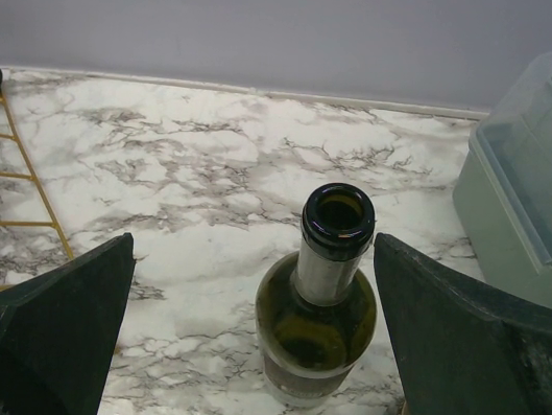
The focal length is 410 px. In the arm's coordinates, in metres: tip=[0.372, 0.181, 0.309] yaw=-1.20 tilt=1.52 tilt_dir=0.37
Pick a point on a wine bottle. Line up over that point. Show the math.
Wine bottle: pixel (314, 298)
Going straight down, the gripper lands at: (263, 348)
Gap right in the picture ≈ 0.027 m
Gap up in the picture ≈ 0.006 m
Picture right, in the arm's axes = (cos(yaw), sin(yaw)) = (cos(-1.20), sin(-1.20)) = (0.362, -0.932)
Picture up, in the arm's axes = (-sin(yaw), cos(yaw)) = (0.932, 0.362)
Move = gap right × picture right + gap up × picture up = 0.027 × (0.362, -0.932) + 0.006 × (0.932, 0.362) = (0.015, -0.023) m
Target = tip + move = (0.372, 0.181) + (0.015, -0.023) = (0.387, 0.158) m
Distance to move = √(0.015² + (-0.023)²) = 0.027 m
Lined up to begin with (within 0.02 m)? 0.027 ≥ 0.02, so no
